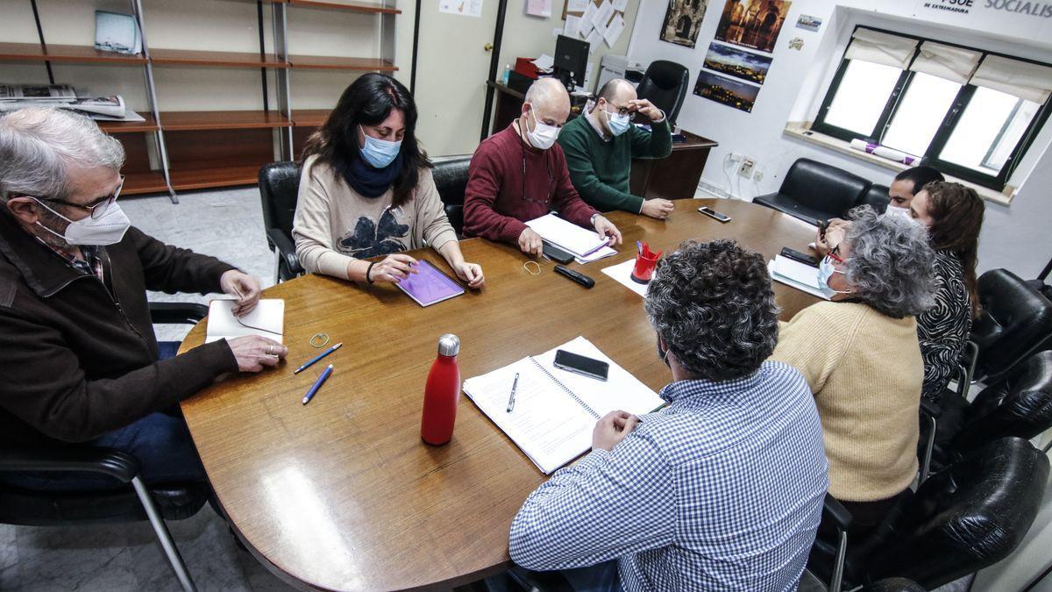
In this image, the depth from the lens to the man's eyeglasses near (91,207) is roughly 112 cm.
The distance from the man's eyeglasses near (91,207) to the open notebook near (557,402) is 91 cm.
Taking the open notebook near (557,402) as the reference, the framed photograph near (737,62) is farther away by 306 cm.
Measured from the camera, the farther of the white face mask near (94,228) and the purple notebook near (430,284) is the purple notebook.
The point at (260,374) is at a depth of 119 cm.
